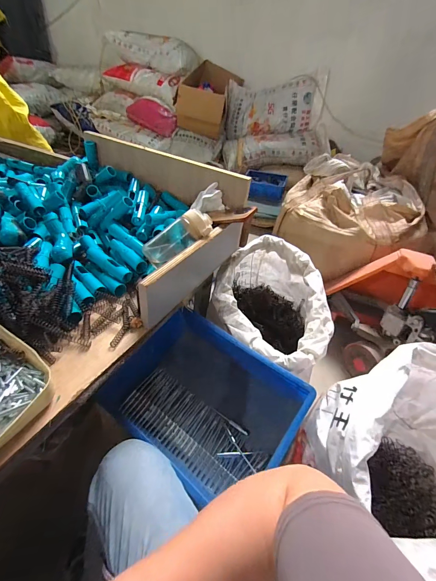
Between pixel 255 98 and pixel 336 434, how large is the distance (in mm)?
2735

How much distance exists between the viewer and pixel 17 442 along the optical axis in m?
0.372

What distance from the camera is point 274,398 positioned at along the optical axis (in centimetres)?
69.8

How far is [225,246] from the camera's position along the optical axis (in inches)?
34.58

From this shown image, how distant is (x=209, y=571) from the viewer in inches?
9.29

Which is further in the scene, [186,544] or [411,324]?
[411,324]

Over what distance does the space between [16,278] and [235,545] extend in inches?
19.58

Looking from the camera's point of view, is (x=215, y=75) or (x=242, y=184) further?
(x=215, y=75)

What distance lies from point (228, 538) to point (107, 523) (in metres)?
0.303

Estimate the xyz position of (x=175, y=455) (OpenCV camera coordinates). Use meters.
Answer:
(-0.098, 0.385, 0.663)

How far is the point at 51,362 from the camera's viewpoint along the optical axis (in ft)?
1.546

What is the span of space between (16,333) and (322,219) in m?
1.231

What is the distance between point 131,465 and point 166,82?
2.784 meters

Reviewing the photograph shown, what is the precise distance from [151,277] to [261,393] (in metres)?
0.421

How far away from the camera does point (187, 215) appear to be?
0.618 meters

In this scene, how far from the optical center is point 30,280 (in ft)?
1.660

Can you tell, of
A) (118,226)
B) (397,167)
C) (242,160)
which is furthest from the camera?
(242,160)

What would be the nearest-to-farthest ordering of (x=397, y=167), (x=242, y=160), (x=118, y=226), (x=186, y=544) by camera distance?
(x=186, y=544) → (x=118, y=226) → (x=397, y=167) → (x=242, y=160)

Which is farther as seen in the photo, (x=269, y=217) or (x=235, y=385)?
(x=269, y=217)

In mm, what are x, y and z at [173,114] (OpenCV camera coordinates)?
(-379, -1512, 2439)

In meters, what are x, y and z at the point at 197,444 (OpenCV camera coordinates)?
(-0.048, 0.365, 0.675)

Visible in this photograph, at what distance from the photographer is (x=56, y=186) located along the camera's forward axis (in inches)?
30.73

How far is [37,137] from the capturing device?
1.343 m
